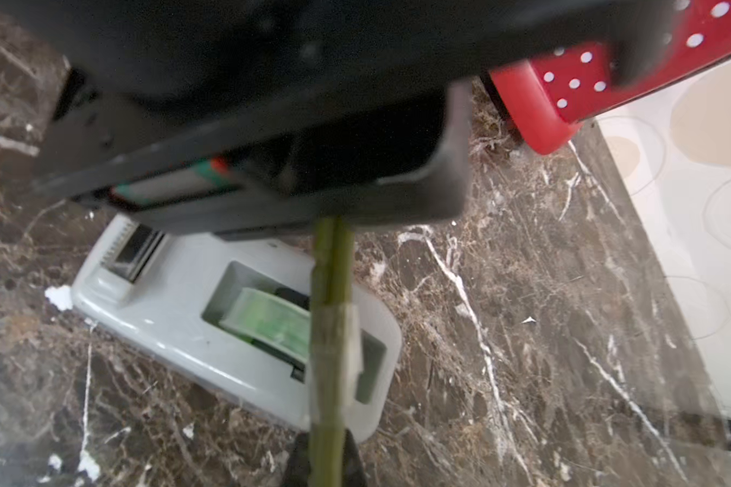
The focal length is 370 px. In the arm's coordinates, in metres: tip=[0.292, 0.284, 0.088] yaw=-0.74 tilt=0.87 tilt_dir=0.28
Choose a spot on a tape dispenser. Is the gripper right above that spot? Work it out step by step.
Tape dispenser: at (192, 314)
Spot straight below the gripper: (232, 406)
Gap right in the image ≈ -0.029 m
Gap up in the image ≈ 0.033 m
Image right, in the arm's axes = (cos(yaw), sin(yaw)) = (cos(-0.74), sin(-0.74)) = (0.738, -0.674)
Image up, in the arm's axes = (-sin(yaw), cos(yaw)) = (0.674, 0.738)
Move = gap right × image right + gap up × image up = -0.029 × (0.738, -0.674) + 0.033 × (0.674, 0.738) = (0.001, 0.044) m
New position = tip + move = (0.292, 0.284) + (0.001, 0.044) = (0.293, 0.328) m
Length of the move = √(0.001² + 0.044²) = 0.044 m
Lined up (within 0.02 m)? 0.044 ≥ 0.02, so no
